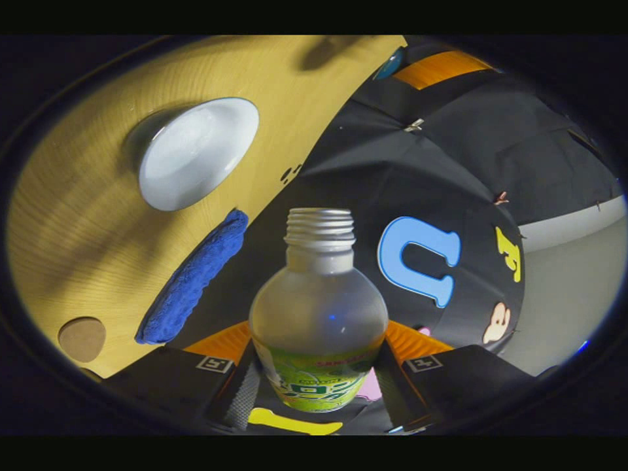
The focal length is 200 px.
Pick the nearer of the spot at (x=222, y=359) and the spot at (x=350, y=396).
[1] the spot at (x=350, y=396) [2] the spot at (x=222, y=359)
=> [2] the spot at (x=222, y=359)
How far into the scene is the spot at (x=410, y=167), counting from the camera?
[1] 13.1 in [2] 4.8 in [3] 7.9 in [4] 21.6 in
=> [4] 21.6 in
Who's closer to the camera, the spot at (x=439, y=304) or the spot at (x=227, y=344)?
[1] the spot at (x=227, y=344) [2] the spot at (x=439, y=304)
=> [1] the spot at (x=227, y=344)
